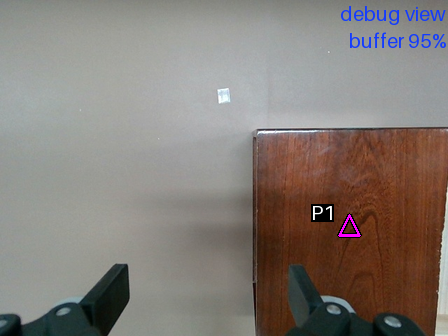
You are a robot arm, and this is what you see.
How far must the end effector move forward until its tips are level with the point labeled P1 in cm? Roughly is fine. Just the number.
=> 21
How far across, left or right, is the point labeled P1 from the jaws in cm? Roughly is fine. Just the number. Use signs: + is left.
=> -18
